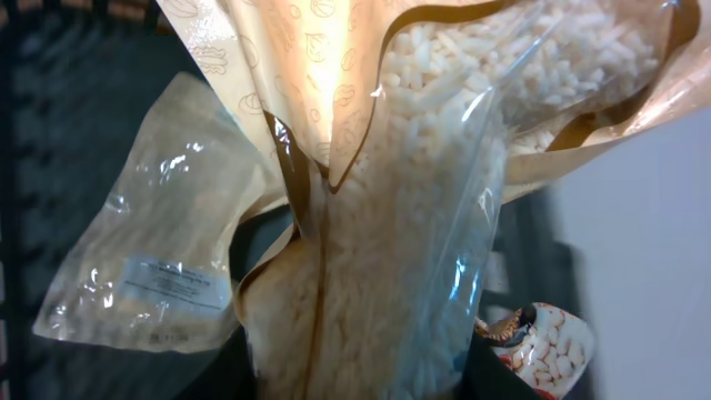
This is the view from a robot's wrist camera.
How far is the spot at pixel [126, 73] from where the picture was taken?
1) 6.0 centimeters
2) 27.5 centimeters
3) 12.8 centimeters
2) 27.5 centimeters
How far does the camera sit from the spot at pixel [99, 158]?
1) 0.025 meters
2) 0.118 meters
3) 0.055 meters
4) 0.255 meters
4) 0.255 meters
